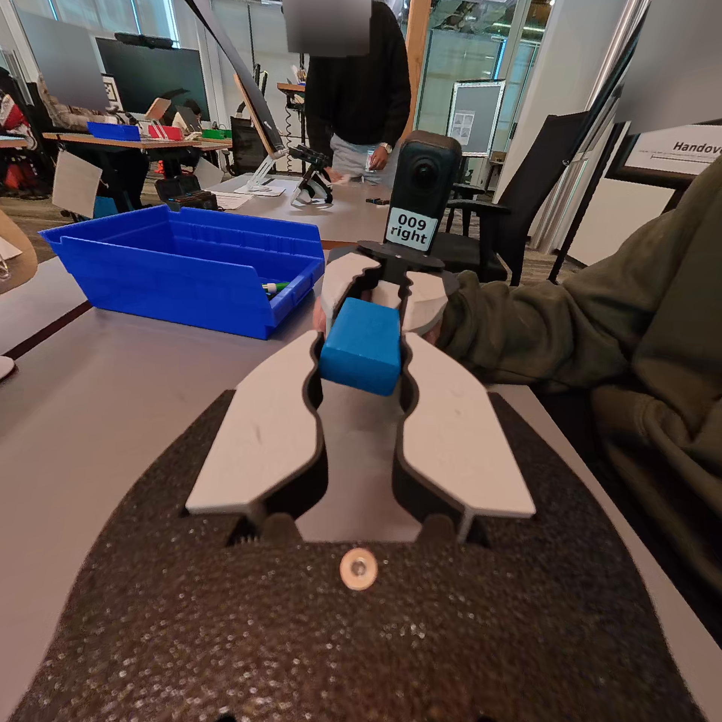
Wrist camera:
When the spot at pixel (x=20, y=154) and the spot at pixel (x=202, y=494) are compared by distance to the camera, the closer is the spot at pixel (x=202, y=494).
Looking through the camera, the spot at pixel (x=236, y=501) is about 63 mm away.
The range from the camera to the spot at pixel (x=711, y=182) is 278 mm.
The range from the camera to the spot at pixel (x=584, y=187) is 3210 mm.
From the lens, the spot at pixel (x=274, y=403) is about 87 mm away.
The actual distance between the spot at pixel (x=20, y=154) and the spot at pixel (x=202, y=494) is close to 5795 mm.
